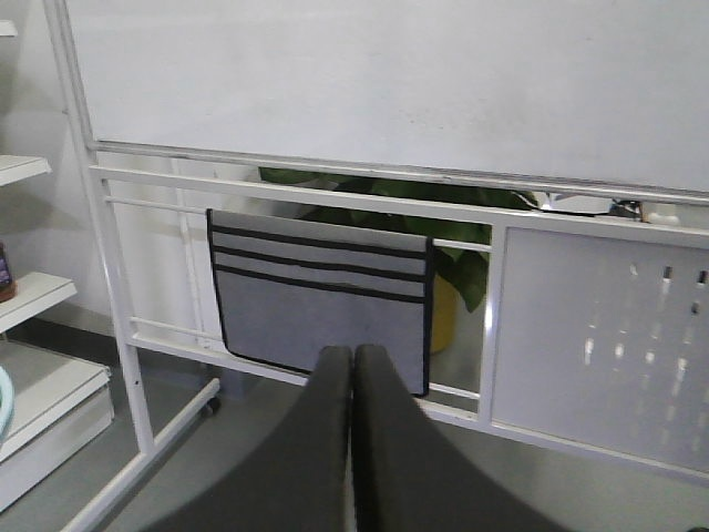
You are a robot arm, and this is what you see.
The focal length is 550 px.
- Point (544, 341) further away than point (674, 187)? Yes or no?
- yes
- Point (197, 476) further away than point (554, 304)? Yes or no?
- yes
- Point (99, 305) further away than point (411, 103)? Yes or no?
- yes
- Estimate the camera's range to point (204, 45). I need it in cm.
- around 85.6 centimeters
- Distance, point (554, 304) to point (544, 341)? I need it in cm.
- around 6.7 centimeters
